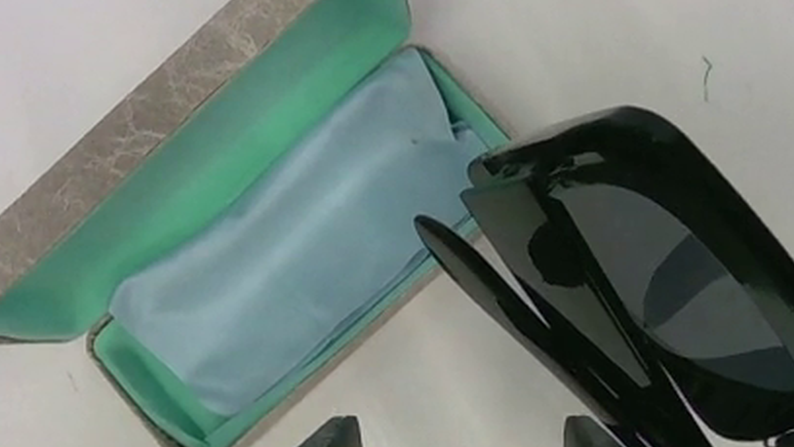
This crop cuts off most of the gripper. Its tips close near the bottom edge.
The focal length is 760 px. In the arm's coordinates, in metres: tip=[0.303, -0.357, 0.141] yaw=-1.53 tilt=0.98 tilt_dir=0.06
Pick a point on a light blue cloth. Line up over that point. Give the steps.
Light blue cloth: at (252, 297)
Going straight down, the gripper lands at: (475, 421)
Gap right in the picture: about -0.079 m
Gap up in the picture: about 0.044 m
Picture right, in the arm's axes = (cos(yaw), sin(yaw)) = (cos(-1.53), sin(-1.53)) = (0.041, -0.999)
Picture up, in the arm's axes = (-sin(yaw), cos(yaw)) = (0.999, 0.041)
Move = gap right * picture right + gap up * picture up = -0.079 * (0.041, -0.999) + 0.044 * (0.999, 0.041) = (0.041, 0.081) m
Target = tip + move = (0.303, -0.357) + (0.041, 0.081) = (0.344, -0.276) m
Distance to move = sqrt(0.041^2 + 0.081^2) = 0.091 m
Lined up already (within 0.02 m)? 0.091 >= 0.02, so no
